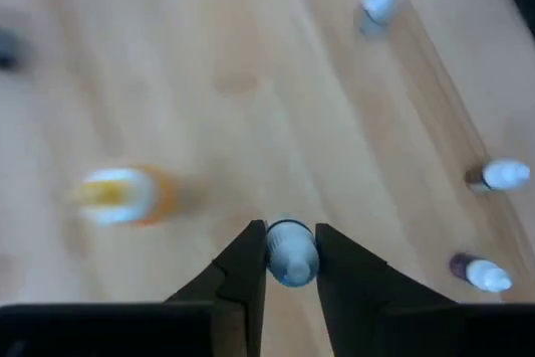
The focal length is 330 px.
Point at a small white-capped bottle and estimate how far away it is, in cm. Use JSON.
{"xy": [501, 175], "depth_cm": 19.7}
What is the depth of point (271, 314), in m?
0.239
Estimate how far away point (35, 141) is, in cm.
26.4
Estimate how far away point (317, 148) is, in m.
0.244
